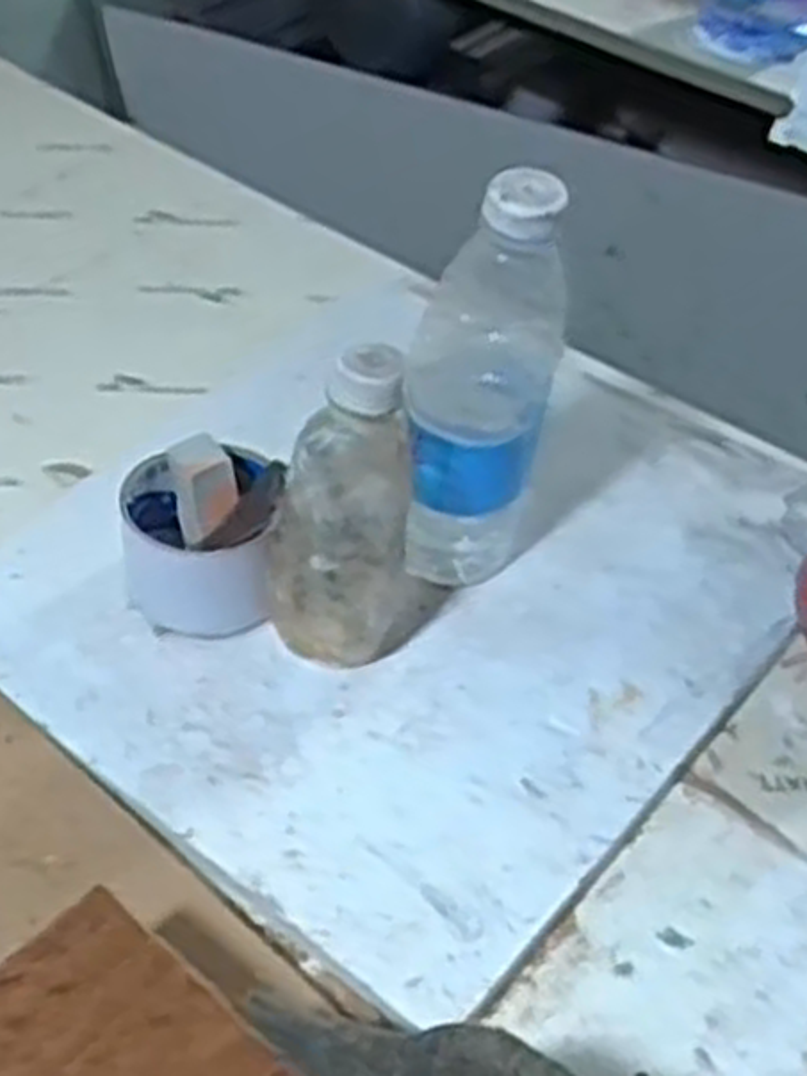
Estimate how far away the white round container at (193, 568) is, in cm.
66.9
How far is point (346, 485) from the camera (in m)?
0.573
